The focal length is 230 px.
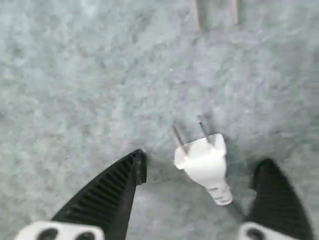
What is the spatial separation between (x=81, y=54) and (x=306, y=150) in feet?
0.425

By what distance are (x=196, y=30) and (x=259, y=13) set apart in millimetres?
27

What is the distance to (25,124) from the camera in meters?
0.119

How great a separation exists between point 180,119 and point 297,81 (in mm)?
59

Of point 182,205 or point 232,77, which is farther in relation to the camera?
point 182,205

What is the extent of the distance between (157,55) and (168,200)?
0.089 meters

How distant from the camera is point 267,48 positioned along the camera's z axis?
0.102 meters

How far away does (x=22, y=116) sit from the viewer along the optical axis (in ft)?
0.385

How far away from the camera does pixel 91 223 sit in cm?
8.0

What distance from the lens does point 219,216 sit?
150 mm

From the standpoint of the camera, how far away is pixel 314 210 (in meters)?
0.150

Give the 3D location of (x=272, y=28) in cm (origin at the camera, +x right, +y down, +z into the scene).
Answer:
(5.0, -3.8, 9.8)

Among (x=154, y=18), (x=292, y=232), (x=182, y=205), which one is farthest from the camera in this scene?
(x=182, y=205)

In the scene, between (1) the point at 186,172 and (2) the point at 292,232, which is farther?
(1) the point at 186,172

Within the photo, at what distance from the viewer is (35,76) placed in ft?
0.358

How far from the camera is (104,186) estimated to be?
9.6 cm

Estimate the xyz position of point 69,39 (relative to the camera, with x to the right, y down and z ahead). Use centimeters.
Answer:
(-4.0, -3.5, 10.2)
